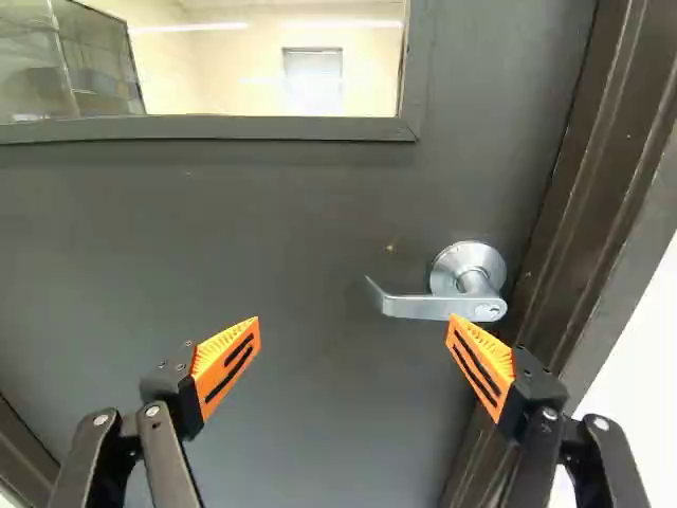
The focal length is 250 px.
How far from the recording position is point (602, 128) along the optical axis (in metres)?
0.195

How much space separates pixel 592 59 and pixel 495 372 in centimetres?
26.2

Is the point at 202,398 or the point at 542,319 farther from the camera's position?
the point at 542,319

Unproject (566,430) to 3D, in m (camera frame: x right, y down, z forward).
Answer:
(0.089, 0.067, 0.100)

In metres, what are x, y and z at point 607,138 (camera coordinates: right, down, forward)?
(0.207, -0.102, 0.194)

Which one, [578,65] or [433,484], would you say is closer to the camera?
[578,65]

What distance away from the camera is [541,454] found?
88 mm

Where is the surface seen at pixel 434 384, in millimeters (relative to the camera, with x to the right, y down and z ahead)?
(125, 172, 363)

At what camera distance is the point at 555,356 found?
24.5 cm

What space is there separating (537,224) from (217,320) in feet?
1.294

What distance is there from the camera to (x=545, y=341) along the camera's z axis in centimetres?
25.4

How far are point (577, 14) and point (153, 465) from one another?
0.395 m

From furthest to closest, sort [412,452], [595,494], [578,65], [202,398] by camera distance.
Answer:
1. [412,452]
2. [578,65]
3. [202,398]
4. [595,494]

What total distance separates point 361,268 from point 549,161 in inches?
8.58

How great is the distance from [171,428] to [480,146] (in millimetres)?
305

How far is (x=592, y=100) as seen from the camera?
7.77 inches

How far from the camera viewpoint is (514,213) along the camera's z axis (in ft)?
0.873

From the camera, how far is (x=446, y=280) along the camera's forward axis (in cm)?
28.4

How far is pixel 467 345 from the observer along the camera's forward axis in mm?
154

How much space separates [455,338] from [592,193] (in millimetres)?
173

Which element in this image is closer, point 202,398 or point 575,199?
point 202,398

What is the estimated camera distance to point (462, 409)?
383 millimetres

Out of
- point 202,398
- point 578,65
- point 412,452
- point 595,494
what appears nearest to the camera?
point 595,494
